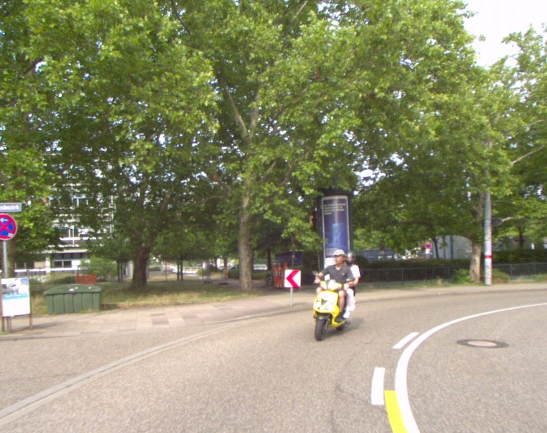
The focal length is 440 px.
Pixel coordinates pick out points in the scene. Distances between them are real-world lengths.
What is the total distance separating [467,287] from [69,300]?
17.5 meters

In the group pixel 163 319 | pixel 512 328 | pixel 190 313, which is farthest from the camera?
pixel 190 313

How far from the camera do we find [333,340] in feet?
28.8

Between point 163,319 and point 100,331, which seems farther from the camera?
point 163,319

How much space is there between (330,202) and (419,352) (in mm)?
10944

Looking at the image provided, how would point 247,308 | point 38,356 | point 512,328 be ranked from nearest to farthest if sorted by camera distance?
1. point 38,356
2. point 512,328
3. point 247,308

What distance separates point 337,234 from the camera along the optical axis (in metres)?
18.0

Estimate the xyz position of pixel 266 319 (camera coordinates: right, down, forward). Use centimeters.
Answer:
(-22, 273, 1138)

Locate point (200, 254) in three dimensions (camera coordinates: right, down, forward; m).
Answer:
(-7.27, 3.70, 41.99)

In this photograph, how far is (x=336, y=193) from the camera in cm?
1805

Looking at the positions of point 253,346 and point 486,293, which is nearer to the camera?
point 253,346

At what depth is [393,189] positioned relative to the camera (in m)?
23.2

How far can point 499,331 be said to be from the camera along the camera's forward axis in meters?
9.64

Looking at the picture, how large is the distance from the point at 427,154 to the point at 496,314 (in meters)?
10.3

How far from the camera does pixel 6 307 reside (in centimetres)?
1464

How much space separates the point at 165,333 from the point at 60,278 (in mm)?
46163

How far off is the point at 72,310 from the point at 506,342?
1137 cm

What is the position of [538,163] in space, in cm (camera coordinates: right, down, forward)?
(1744, -334, 3153)

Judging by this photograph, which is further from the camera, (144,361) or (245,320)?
(245,320)

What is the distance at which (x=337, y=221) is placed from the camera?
1805cm

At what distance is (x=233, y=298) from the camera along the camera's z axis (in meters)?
17.1

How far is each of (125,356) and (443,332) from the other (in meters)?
6.64

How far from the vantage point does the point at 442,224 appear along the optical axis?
2504cm
